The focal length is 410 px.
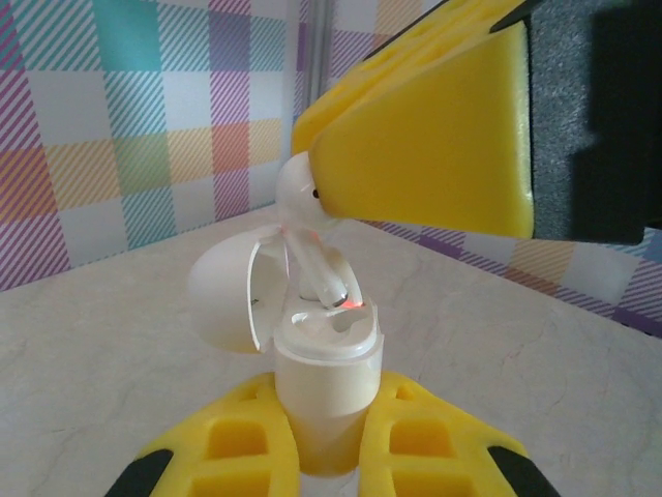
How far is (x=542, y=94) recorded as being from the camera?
62mm

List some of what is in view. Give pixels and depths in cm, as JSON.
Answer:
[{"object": "white earbud", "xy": [307, 212], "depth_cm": 7.5}, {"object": "open charging case", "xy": [329, 357], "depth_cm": 6.9}]

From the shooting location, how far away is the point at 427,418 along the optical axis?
0.227 ft

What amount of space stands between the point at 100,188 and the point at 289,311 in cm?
60.3

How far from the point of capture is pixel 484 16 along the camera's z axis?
0.07 m

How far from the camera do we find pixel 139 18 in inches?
21.51

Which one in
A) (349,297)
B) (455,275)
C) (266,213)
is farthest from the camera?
(266,213)

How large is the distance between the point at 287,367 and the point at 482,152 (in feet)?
0.16

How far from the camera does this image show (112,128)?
0.57 metres

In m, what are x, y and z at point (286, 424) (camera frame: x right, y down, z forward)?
(-0.007, 0.029, 0.068)

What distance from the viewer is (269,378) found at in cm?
8.3

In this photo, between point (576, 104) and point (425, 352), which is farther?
point (425, 352)

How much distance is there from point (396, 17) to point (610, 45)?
77.2 cm

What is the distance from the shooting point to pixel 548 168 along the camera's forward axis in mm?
67

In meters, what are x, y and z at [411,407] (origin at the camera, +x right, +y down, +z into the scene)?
(0.015, 0.028, 0.073)

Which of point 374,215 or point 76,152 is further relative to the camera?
point 76,152

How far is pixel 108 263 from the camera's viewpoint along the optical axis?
0.59m

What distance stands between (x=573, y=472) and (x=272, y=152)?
71.5 cm
